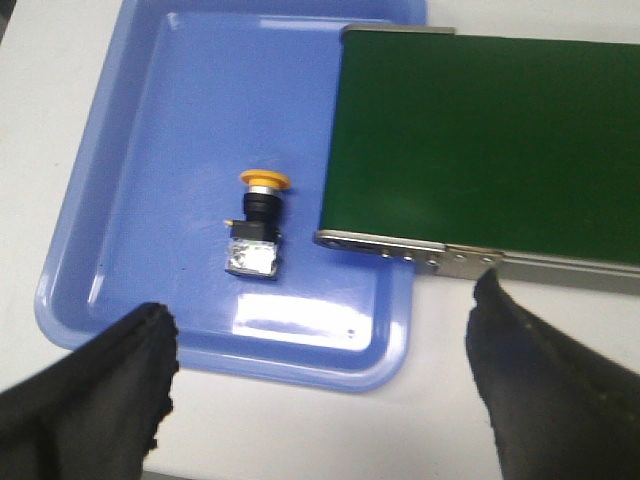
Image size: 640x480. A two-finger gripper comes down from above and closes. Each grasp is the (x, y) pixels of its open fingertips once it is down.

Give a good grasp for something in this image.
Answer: [[222, 227], [297, 233]]

